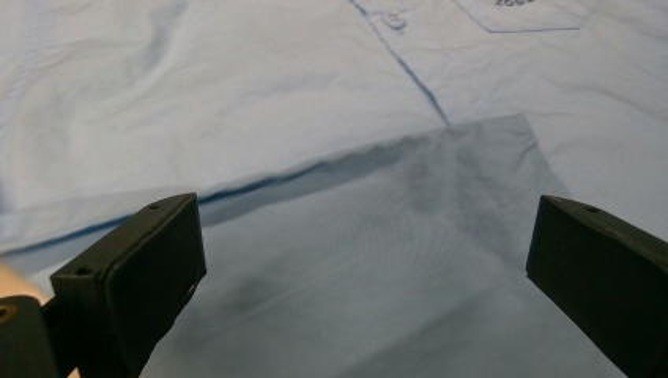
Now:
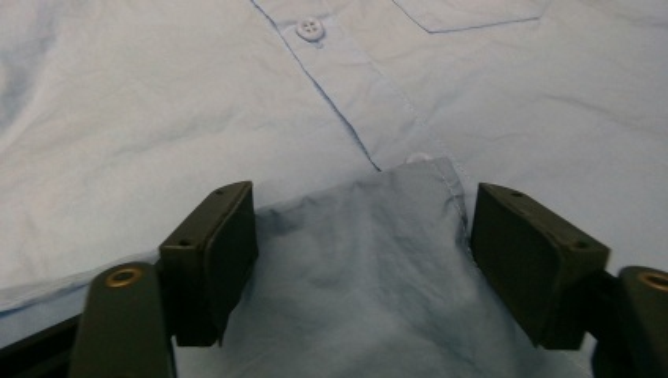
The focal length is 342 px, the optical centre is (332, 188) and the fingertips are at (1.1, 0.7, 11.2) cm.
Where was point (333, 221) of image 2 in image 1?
[426, 159]
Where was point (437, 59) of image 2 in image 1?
[496, 51]
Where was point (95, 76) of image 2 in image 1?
[220, 37]
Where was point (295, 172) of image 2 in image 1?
[386, 124]
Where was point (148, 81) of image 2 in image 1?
[265, 44]
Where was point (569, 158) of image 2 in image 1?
[603, 135]
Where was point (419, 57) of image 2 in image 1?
[482, 49]
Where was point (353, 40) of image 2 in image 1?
[428, 31]
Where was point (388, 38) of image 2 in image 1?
[456, 32]
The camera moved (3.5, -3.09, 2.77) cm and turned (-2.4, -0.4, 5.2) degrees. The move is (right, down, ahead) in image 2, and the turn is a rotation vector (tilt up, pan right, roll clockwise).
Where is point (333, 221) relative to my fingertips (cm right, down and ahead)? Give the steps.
Match in image 1: (426, 159)
Lens distortion: small
With the camera's turn undone = (426, 159) rotated by (2.4, 0.4, -5.2) degrees = (425, 136)
Shift in x = 425 - 333 = 92 px
Pixels from centre = 425 - 332 = 93 px
Depth = (focal length × move right - pixels from centre × move ahead) / shift = (342 × 3.5 - 93 × 2.77) / 92 = (1197 - 257.61) / 92 = 939.39 / 92 = 10.2 cm
Right of the camera = (x - centre x) × depth / focal length = (333 - 332) × 10.2 / 342 = 0.0 cm
Down from the camera = (y - centre y) × depth / focal length = (221 - 188) × 10.2 / 342 = 1.0 cm
Offset = (right, down, depth) - fingertips = (0.0, 1.0, 10.2) - (1.1, 0.7, 11.2) = (-1.1, 0.3, -1.0) cm
Between the fingers? yes
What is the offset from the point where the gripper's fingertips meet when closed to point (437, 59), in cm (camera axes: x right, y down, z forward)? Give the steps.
Match in image 1: (496, 51)
Lens distortion: small
With the camera's turn undone = (496, 51) rotated by (2.4, 0.4, -5.2) degrees = (488, 19)
Shift in x = 488 - 437 = 51 px
Pixels from centre = 488 - 332 = 156 px
Depth = (focal length × move right - pixels from centre × move ahead) / shift = (342 × 3.5 - 156 × 2.77) / 51 = (1197 - 432.12) / 51 = 764.88 / 51 = 15.0 cm
Right of the camera = (x - centre x) × depth / focal length = (437 - 332) × 15.0 / 342 = 4.6 cm
Down from the camera = (y - centre y) × depth / focal length = (59 - 188) × 15.0 / 342 = -5.7 cm
Offset = (right, down, depth) - fingertips = (4.6, -5.7, 15.0) - (1.1, 0.7, 11.2) = (3.5, -6.4, 3.8) cm
Between the fingers? no
